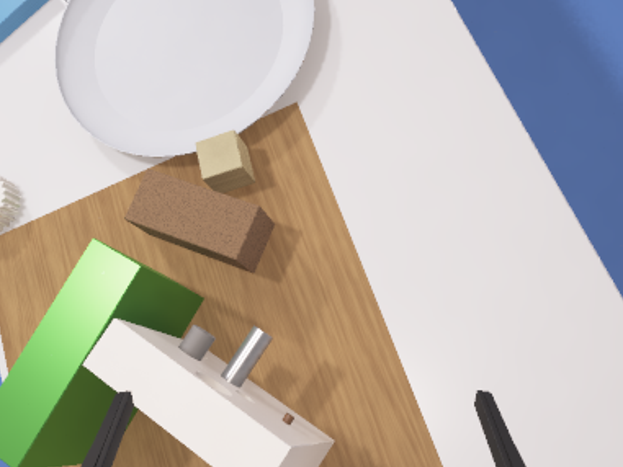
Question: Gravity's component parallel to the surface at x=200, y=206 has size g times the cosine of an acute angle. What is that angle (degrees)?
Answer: 90°

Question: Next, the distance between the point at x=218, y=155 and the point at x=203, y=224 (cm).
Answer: 6.9 cm

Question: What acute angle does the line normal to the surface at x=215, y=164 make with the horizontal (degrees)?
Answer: 89°

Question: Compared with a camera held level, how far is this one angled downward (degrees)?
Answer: 68°

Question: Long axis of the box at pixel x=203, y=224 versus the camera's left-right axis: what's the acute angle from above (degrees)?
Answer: 23°

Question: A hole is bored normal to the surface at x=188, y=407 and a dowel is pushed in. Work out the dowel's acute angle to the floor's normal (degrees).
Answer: 0°

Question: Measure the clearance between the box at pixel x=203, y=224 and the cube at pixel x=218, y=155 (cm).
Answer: 0.9 cm

